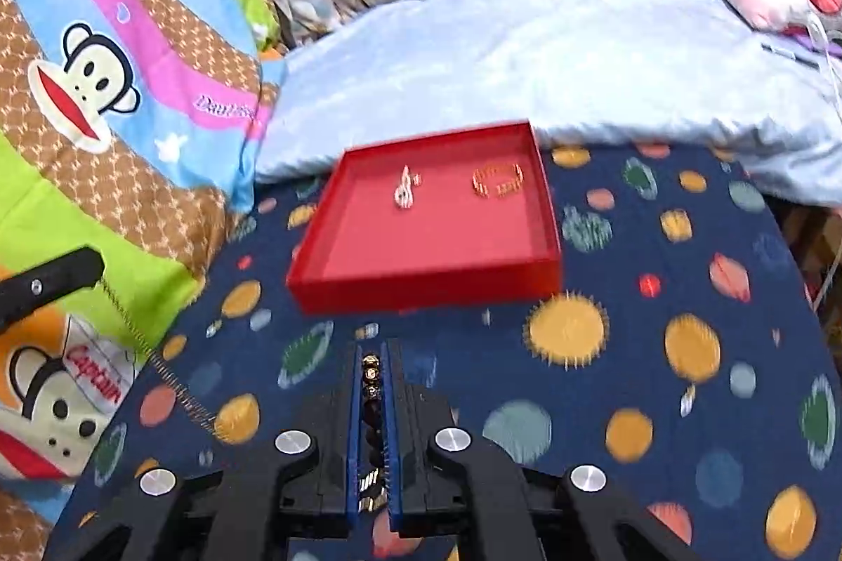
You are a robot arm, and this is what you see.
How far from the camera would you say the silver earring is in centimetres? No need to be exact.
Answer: 51
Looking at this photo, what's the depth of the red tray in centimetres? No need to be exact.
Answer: 48
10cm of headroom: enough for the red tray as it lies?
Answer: Yes.
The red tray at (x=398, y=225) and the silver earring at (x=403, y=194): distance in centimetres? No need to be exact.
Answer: 5
